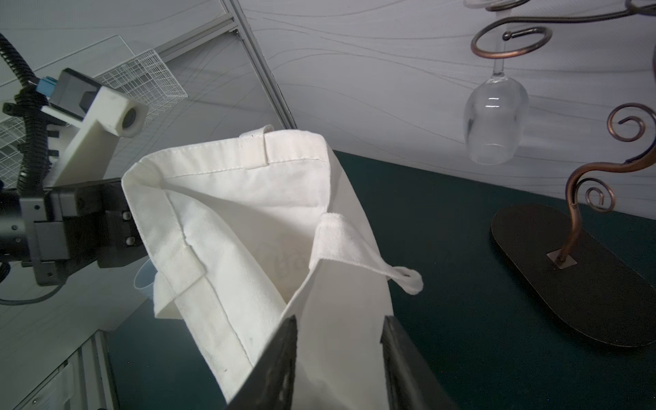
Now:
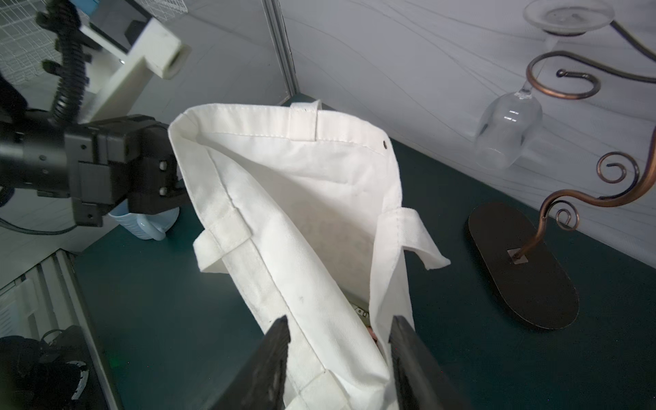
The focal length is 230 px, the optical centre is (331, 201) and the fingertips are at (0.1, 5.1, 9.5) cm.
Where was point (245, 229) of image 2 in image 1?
[198, 266]
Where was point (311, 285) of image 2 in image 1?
[259, 323]
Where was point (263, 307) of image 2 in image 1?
[217, 353]
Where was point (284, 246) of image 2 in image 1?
[235, 280]
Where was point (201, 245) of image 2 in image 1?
[156, 289]
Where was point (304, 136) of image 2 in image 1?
[257, 162]
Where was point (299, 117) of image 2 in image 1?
[248, 144]
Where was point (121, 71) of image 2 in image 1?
[78, 137]
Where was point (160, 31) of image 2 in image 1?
[109, 95]
